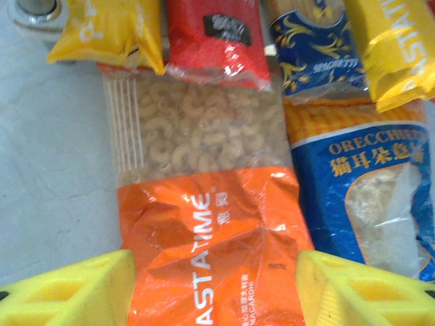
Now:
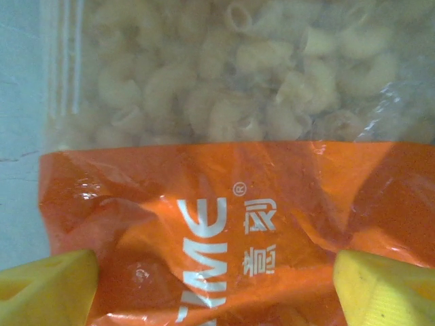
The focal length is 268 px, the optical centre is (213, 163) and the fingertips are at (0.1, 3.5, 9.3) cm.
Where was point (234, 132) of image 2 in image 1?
[207, 168]
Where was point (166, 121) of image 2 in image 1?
[180, 167]
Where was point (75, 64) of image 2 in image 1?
[138, 146]
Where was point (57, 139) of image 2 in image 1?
[132, 178]
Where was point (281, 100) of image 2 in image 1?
[223, 154]
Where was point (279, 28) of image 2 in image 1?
[219, 127]
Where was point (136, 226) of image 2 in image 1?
[170, 211]
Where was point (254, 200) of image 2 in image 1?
[219, 193]
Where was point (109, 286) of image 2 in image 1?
[160, 240]
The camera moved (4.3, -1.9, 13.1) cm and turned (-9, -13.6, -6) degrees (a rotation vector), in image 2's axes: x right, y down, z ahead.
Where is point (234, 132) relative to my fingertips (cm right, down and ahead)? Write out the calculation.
In image 1: (207, 168)
Lens distortion: small
Without the rotation = (207, 168) rotated by (9, 13.6, 6) degrees = (274, 128)
Disparity in x = 274 − 234 = 40 px
Pixels from centre = 274 − 213 = 61 px
Depth = (focal length × move right − pixels from centre × move ahead) ÷ disparity = (268 × 4.3 − 61 × 13.1) ÷ 40 = (1152.4 − 799.1) ÷ 40 = 353.3 ÷ 40 = 8.8 cm
Right of the camera = (x − centre x) × depth ÷ focal length = (234 − 213) × 8.8 ÷ 268 = 0.7 cm
Down from the camera = (y − centre y) × depth ÷ focal length = (132 − 163) × 8.8 ÷ 268 = -1.0 cm
From the fingertips = (right, down, depth) − fingertips = (0.7, -1.0, 8.8) − (0.1, 3.5, 9.3) = (0.6, -4.5, -0.5) cm
If I closed now, would that point be between the fingertips? no
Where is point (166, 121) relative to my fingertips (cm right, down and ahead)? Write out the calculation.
In image 1: (180, 167)
Lens distortion: small
Without the rotation = (180, 167) rotated by (9, 13.6, 6) degrees = (246, 124)
Disparity in x = 246 − 166 = 80 px
Pixels from centre = 246 − 213 = 33 px
Depth = (focal length × move right − pixels from centre × move ahead) ÷ disparity = (268 × 4.3 − 33 × 13.1) ÷ 80 = (1152.4 − 432.3) ÷ 80 = 720.1 ÷ 80 = 9.0 cm
Right of the camera = (x − centre x) × depth ÷ focal length = (166 − 213) × 9.0 ÷ 268 = -1.6 cm
Down from the camera = (y − centre y) × depth ÷ focal length = (121 − 163) × 9.0 ÷ 268 = -1.4 cm
From the fingertips = (right, down, depth) − fingertips = (-1.6, -1.4, 9.0) − (0.1, 3.5, 9.3) = (-1.7, -4.9, -0.3) cm
If I closed now, would that point be between the fingertips? no
